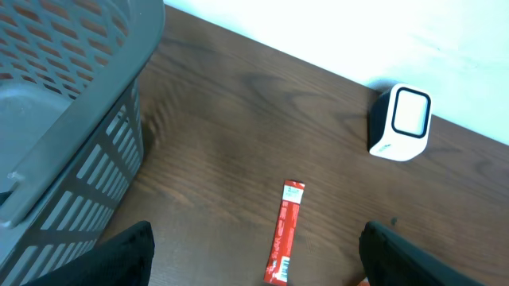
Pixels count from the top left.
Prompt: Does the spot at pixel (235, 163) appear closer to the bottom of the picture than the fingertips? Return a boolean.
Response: False.

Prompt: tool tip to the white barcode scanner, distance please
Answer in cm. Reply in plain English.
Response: I'd put it at 44.8 cm.

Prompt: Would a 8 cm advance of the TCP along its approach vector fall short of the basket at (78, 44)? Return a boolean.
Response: True

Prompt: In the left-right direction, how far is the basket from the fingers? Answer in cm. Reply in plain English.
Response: Close to 17.3 cm left.

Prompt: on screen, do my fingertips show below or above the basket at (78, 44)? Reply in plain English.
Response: In the photo, the fingertips are below the basket at (78, 44).

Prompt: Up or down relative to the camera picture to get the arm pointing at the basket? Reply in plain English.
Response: The gripper should go up.

